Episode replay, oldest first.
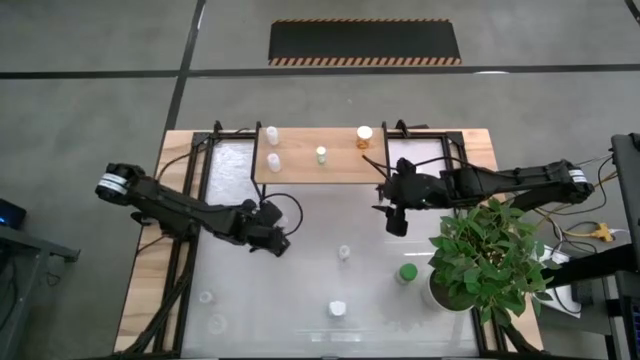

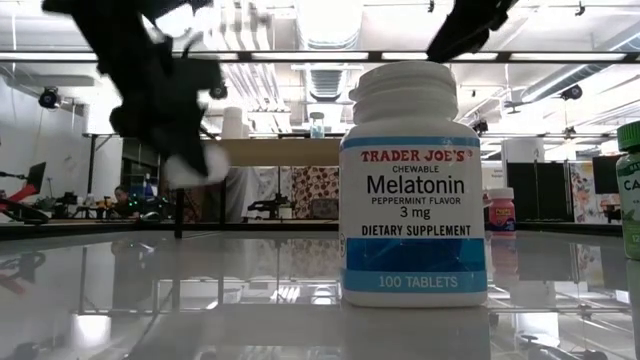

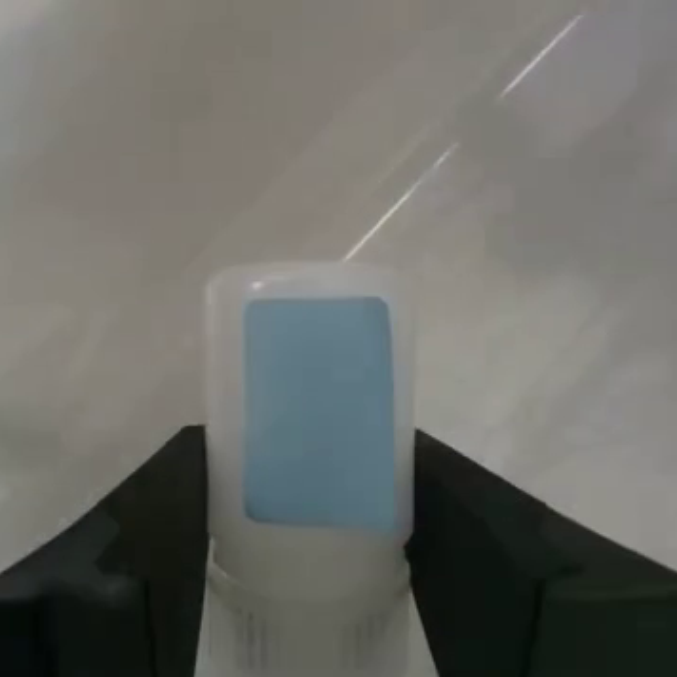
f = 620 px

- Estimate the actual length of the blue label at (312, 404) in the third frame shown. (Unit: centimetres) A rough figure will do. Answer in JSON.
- {"result_cm": 3}
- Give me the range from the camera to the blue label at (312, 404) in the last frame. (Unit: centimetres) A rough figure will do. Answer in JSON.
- {"result_cm": 8}
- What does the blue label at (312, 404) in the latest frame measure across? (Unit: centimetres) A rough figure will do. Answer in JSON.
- {"result_cm": 2}
